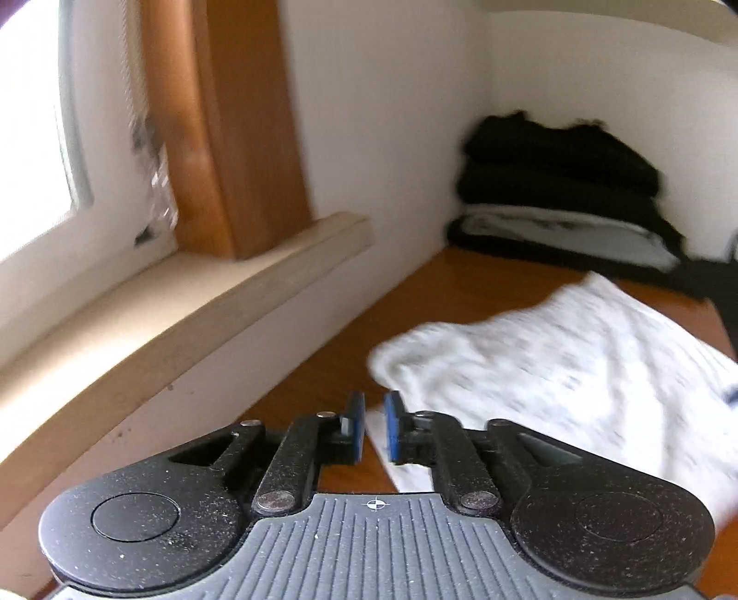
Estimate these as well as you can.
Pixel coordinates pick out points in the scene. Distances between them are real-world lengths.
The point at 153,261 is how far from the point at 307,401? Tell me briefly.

Roughly 178 millimetres.

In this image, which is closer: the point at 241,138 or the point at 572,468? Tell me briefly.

Going with the point at 572,468.

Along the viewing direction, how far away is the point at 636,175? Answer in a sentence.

The depth is 358 millimetres.

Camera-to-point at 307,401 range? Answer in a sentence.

It's 259 millimetres away.

